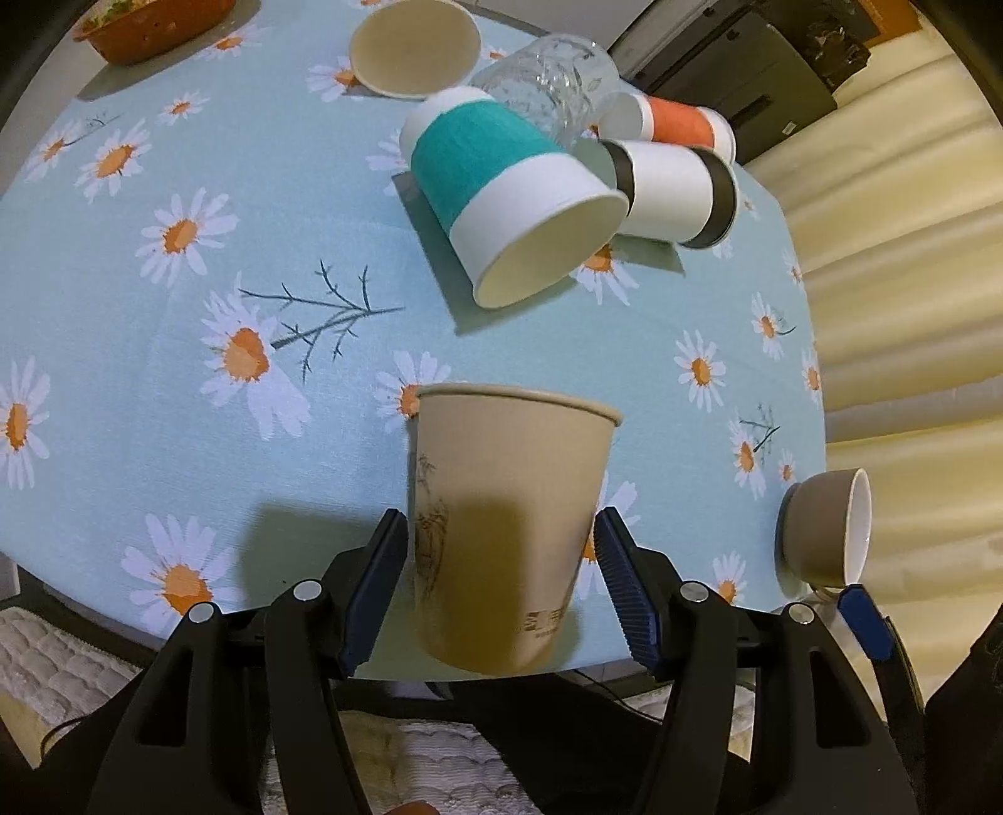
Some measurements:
1. How much is the width of the brown paper cup seen at column 509, row 465? Give it in centimetres.
The brown paper cup seen at column 509, row 465 has a width of 5.0 cm.
2. How far from the camera would you say the brown paper cup seen at column 509, row 465 is? Give it in centimetres.
Seen from the camera, the brown paper cup seen at column 509, row 465 lies at a depth of 9.4 cm.
3. Estimate how far from the lens the teal-banded cup seen at column 524, row 213 is. Give it in centimetres.
From the viewpoint of this photo, the teal-banded cup seen at column 524, row 213 is 11.3 cm away.
